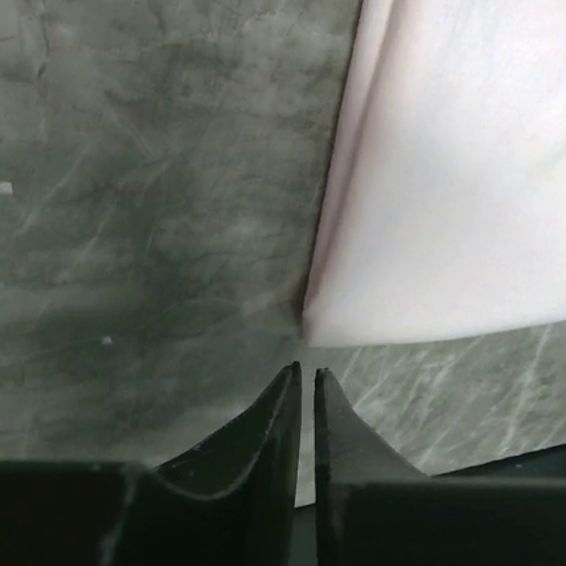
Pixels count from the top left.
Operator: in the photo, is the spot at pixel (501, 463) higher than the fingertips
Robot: no
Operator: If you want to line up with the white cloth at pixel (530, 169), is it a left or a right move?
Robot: right
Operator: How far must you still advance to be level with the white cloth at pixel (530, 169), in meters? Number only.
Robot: 0.066
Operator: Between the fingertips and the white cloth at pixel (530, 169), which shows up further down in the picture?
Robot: the fingertips
